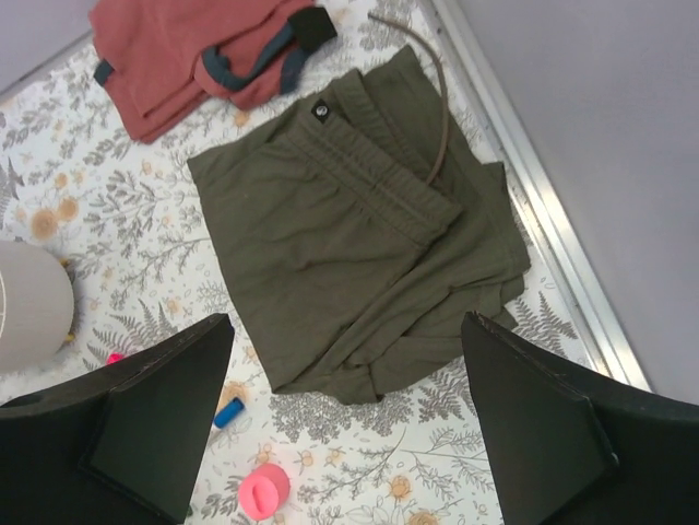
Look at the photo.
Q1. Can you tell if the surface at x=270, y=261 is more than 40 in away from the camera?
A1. no

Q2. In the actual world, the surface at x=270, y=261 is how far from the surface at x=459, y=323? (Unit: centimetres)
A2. about 18.4 cm

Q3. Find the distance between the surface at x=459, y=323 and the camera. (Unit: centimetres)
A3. about 36.9 cm

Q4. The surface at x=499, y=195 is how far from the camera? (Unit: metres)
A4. about 0.372 m

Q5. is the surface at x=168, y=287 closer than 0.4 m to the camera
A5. no

